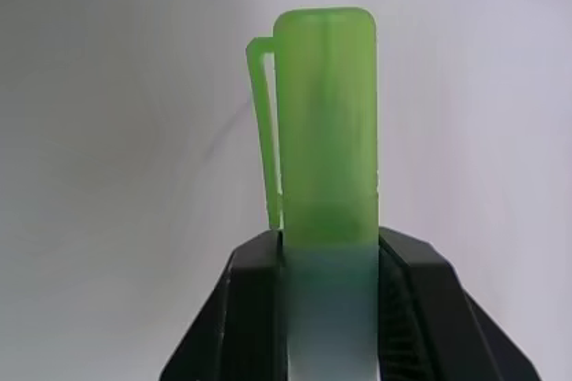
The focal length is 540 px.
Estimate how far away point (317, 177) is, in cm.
8.1
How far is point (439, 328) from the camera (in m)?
0.066
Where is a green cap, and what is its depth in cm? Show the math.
Pixel: (321, 47)
Edges: (310, 10), (315, 246)
Span in pixels = sqrt((315 - 310)^2 + (246 - 10)^2) = 236 px
Physical span: about 3.5 cm
Depth = focal length * physical span / span in pixels = 540 * 3.5 / 236 = 8.0 cm
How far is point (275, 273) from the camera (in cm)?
7.5
